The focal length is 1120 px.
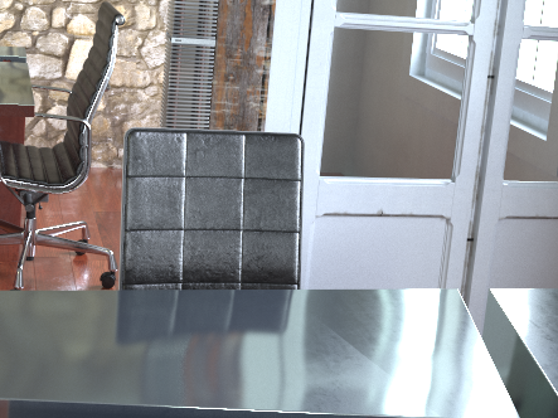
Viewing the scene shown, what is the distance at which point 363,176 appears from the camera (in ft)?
10.1

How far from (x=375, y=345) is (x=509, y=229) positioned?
1249 millimetres

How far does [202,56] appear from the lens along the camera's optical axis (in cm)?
286

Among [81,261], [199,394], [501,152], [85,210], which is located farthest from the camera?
[85,210]

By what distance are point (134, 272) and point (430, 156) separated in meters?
0.97

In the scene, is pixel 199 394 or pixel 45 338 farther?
pixel 45 338

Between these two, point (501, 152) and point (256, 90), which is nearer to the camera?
point (256, 90)

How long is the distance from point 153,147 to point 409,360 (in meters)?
0.85

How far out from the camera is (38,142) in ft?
19.0

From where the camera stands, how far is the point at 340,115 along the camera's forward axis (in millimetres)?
3018

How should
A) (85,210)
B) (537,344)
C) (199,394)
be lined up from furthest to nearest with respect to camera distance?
(85,210) → (537,344) → (199,394)

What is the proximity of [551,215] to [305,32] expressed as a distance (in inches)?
36.7

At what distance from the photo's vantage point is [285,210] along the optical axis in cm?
266

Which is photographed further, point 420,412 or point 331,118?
point 331,118

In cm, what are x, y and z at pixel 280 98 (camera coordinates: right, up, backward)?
(0, 29, -295)

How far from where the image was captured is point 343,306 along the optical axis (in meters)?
2.30

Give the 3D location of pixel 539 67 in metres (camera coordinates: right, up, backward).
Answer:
(0.74, 0.40, -3.12)

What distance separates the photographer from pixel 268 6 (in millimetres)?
2862

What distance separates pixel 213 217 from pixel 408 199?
2.36 ft

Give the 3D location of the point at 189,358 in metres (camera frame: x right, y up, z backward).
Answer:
(-0.16, -0.26, -1.98)

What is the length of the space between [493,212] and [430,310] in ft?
3.11

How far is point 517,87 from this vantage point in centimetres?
312

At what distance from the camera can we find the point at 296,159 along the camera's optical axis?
8.71ft
